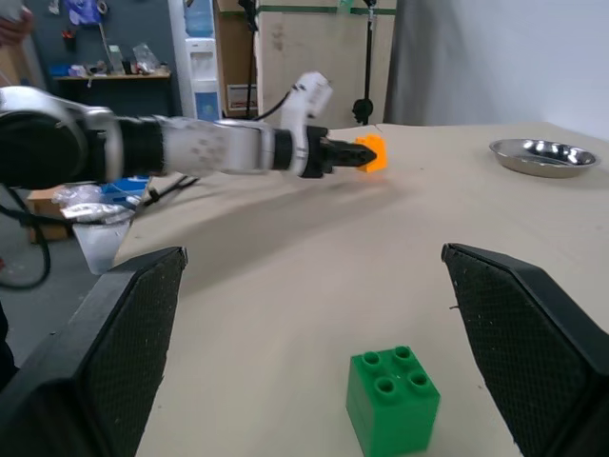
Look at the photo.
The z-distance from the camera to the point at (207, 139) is 37.8 cm.
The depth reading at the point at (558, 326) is 6.2 cm.
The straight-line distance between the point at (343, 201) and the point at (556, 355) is 42.8 cm.
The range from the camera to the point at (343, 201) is 48.5 cm.
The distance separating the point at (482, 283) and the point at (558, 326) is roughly 2.2 cm.
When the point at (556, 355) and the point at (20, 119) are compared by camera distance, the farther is the point at (20, 119).
